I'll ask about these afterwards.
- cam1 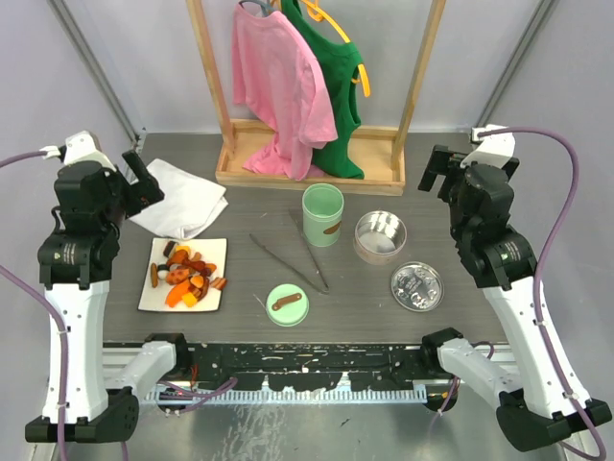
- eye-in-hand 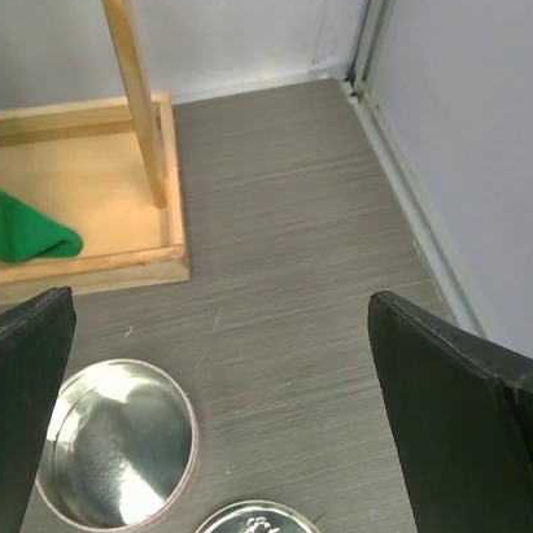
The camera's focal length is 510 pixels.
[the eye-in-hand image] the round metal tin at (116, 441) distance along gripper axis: 7.7cm
